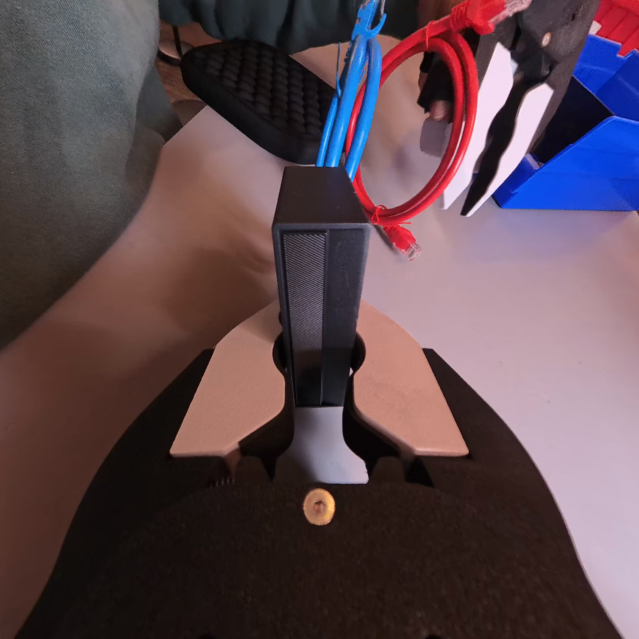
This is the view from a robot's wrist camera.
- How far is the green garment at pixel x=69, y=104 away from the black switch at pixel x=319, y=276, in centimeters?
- Roughly 17.9 centimeters.
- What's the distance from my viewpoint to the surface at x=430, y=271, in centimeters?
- Estimated at 23.4 centimeters.
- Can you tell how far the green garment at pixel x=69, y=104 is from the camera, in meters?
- That's 0.141 meters.
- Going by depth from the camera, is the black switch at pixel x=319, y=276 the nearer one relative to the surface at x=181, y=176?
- Yes.
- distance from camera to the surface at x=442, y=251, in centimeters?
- 24.9 centimeters, roughly.
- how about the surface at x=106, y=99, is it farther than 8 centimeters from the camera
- Yes.
